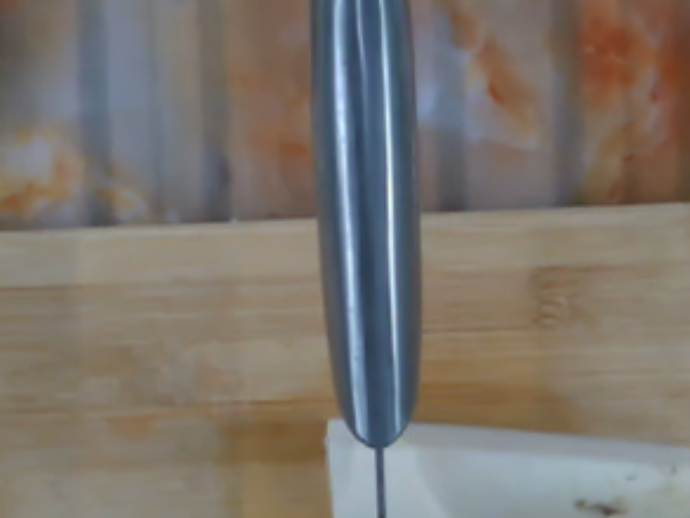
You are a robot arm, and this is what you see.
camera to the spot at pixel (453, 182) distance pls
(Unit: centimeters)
35.8 cm.

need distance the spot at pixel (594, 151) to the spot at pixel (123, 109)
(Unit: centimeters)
16.1 cm.

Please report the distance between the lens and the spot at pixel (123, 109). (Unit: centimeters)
36.7 cm.

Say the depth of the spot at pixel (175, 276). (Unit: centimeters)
34.9 cm.

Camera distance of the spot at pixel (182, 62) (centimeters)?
36.6 cm.

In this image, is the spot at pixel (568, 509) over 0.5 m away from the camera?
No.

